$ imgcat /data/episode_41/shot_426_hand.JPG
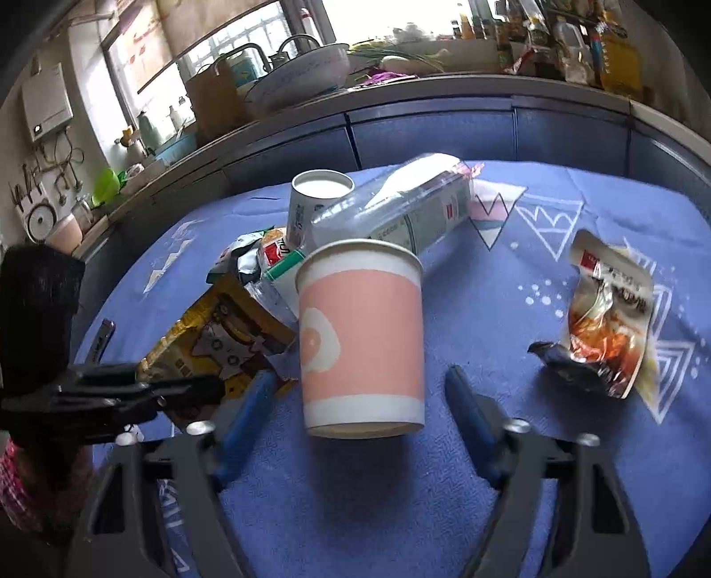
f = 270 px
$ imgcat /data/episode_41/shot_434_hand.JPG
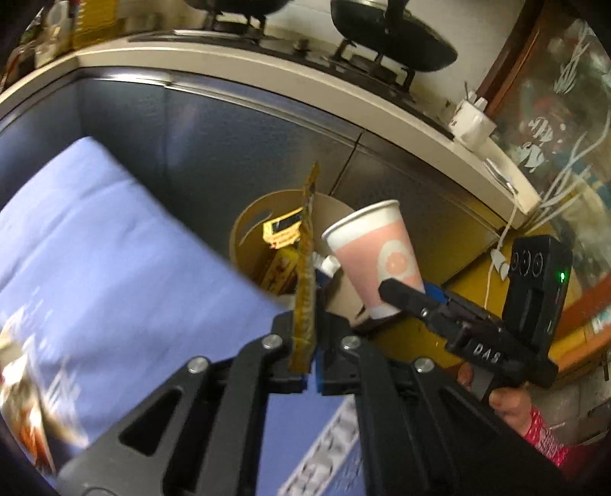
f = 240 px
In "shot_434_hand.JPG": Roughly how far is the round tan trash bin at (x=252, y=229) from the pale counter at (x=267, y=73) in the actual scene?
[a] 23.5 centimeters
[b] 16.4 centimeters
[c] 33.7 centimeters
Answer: a
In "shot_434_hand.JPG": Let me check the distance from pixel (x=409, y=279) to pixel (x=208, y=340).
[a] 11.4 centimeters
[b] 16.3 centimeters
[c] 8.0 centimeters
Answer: b
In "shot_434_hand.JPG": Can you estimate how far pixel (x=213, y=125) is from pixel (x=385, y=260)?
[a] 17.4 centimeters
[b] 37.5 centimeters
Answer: b
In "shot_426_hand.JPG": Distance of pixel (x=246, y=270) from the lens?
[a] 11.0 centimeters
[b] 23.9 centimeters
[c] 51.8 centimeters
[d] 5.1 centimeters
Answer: b
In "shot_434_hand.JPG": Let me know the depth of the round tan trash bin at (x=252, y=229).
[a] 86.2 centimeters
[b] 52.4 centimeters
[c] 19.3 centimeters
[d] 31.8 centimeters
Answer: d
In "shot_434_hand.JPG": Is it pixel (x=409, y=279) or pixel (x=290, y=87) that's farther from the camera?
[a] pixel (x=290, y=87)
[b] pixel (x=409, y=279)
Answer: a
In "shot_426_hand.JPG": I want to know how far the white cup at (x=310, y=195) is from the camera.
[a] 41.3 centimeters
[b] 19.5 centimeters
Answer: b
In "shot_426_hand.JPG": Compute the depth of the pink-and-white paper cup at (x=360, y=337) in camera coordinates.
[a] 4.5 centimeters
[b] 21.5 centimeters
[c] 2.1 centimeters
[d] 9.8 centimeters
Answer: d
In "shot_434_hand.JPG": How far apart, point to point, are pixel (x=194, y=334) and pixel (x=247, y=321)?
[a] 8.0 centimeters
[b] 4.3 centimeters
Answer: b
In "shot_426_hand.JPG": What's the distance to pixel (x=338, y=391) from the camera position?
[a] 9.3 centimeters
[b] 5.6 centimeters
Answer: a
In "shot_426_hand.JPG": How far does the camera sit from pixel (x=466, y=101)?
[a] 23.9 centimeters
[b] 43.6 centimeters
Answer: b
